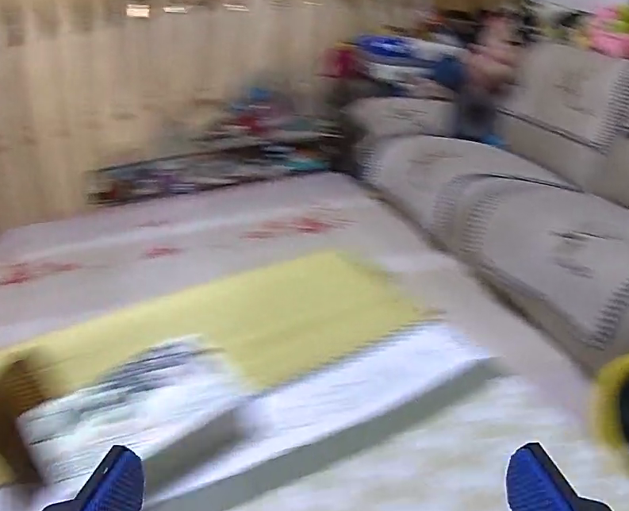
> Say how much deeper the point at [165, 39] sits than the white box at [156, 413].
2.19 m
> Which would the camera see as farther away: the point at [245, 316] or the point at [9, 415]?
the point at [245, 316]
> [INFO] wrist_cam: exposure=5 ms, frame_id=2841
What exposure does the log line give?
5 ms
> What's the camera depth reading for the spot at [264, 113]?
2.70 m
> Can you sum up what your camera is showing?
It's a blurry view of a living space, with a flat yellow item and pale, box-like objects in front of me and a light-coloured sofa on the right.
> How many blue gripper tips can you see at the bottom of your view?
I can see two blue gripper tips.
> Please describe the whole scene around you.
Close to me are a flat yellow item and some white, box-like objects on a pale surface with red marks further back. A light sofa with dark-edged covers runs along the right, with assorted things piled at its far end. Behind it all is a tan, wood-like backdrop with a low row of clutter in front of it.
